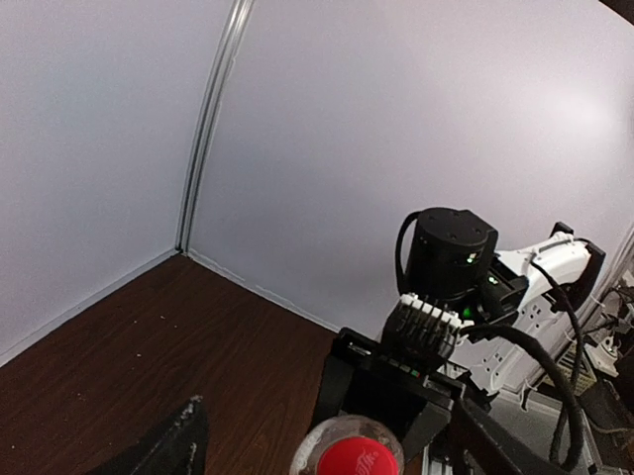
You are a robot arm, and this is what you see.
### Where along the depth axis is the surface at (592,312), counting from the camera, in inches?
23.9 inches

### I want to know how far the surface at (360,42) is from the camera. Answer in inches.
23.3 inches

### Q: distance between the surface at (135,92) and the surface at (84,320), in inches?
17.3 inches

### Find the real distance, not the image one, between the surface at (592,312) and the surface at (143,199). Answer in inches.
41.9 inches

### i need the depth for the surface at (135,92)
Answer in inches.
19.5 inches

### Looking at this photo, is the surface at (490,356) or the surface at (143,199) farther from where the picture was taken?
the surface at (143,199)

### Depth order question: does the surface at (267,71) come after the surface at (84,320) going away from the camera? (Y/N)
Y

